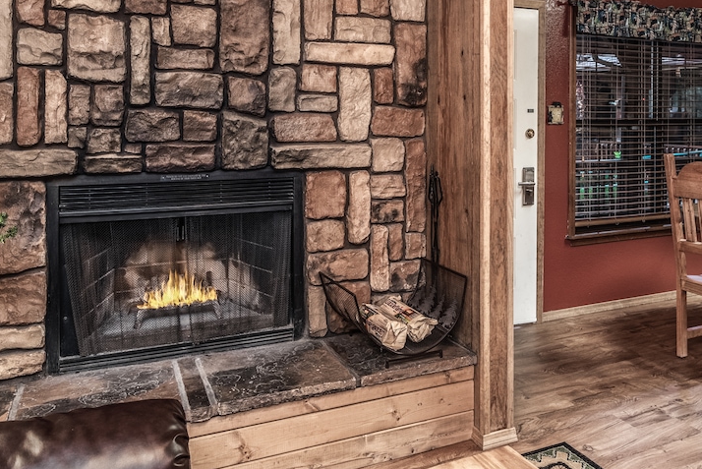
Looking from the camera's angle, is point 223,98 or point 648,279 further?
point 648,279

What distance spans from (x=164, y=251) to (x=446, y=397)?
1.37 metres

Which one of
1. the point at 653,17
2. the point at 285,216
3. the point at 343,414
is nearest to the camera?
the point at 343,414

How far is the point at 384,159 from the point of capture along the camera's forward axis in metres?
3.38

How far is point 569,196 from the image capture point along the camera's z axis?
4825 mm

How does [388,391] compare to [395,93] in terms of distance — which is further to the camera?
[395,93]

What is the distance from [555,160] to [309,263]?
7.39 feet

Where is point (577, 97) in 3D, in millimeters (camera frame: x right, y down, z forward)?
(1556, -933, 4801)

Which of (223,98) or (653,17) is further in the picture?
(653,17)

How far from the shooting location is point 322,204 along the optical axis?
331 centimetres

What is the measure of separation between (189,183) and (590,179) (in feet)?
9.79

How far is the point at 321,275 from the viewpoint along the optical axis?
10.7 ft

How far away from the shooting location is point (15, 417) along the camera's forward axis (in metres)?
2.56

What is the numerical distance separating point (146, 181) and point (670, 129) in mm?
3858

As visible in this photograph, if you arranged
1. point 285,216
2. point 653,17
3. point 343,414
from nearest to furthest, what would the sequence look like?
point 343,414, point 285,216, point 653,17

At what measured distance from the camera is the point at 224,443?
256 cm

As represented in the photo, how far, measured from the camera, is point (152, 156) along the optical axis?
3023 mm

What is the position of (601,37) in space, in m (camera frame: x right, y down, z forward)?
(1.72, -1.35, 4.83)

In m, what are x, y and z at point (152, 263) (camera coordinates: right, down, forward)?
(-0.85, 0.13, 3.14)

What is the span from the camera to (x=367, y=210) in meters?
3.37

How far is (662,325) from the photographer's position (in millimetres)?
4564

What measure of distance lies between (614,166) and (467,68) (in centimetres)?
247

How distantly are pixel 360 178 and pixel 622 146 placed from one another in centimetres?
251
